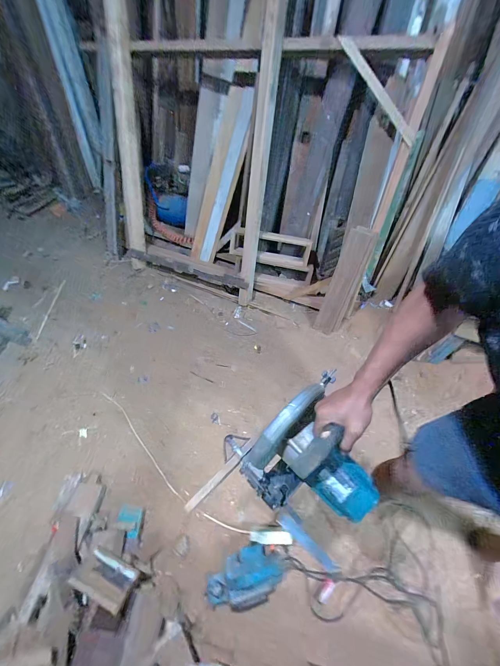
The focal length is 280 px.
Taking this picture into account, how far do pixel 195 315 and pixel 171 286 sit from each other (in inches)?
15.92

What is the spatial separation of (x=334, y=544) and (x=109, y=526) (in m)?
0.87

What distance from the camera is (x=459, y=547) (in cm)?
101.4

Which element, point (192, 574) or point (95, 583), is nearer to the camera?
point (95, 583)

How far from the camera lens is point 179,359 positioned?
1.61 metres

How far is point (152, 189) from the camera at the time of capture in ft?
6.83

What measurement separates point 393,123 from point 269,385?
1434 millimetres

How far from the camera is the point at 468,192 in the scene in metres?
1.35

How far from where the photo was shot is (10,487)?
1.29m

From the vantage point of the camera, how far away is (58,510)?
3.805 ft

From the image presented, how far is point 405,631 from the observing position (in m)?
0.91

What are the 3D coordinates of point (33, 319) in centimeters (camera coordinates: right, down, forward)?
(-146.7, -9.1, 186.0)

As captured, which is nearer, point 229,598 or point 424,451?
point 424,451

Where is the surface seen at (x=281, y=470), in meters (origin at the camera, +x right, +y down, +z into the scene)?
(0.070, 0.303, 0.608)

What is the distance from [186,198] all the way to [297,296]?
1227mm

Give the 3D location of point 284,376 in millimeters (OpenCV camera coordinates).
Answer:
(207, 260, 1628)

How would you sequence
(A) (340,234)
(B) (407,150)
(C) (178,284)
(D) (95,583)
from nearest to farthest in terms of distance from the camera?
(D) (95,583) → (B) (407,150) → (A) (340,234) → (C) (178,284)

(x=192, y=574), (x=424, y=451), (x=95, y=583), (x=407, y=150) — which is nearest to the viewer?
(x=424, y=451)

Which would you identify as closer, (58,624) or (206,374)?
(58,624)

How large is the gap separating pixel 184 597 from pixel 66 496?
0.66m

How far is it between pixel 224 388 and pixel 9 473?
42.88 inches

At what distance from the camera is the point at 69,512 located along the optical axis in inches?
44.91

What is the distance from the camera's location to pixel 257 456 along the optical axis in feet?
1.83
